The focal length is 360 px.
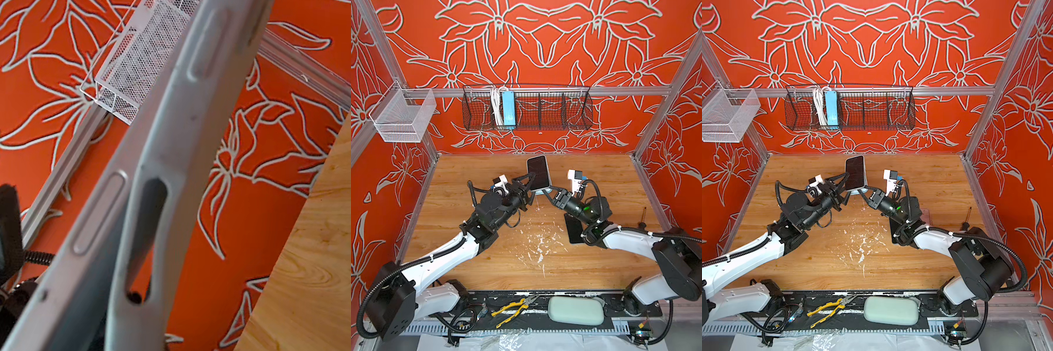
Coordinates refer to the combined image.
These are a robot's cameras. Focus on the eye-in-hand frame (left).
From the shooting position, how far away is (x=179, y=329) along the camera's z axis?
710 millimetres

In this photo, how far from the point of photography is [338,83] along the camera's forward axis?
2.542 ft

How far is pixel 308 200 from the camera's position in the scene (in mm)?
705

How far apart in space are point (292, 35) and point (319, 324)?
1.624 ft

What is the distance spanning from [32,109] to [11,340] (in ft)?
2.22

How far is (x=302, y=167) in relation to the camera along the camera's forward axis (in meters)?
0.78

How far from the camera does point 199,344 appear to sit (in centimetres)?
71.5

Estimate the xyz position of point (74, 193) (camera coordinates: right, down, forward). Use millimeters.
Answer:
(-198, 31, 682)

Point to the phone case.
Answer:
(188, 116)

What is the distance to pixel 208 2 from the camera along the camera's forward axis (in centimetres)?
7.4

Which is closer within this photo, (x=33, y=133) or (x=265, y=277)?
(x=33, y=133)

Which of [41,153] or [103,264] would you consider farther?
[41,153]

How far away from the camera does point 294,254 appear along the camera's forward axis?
65.3 cm

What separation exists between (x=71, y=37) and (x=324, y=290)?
0.61 metres

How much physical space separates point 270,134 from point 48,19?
0.51 m

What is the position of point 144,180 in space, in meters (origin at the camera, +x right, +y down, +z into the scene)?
(-0.006, 0.001, 0.067)

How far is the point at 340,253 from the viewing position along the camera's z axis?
21.68 inches

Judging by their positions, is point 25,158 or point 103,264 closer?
point 103,264
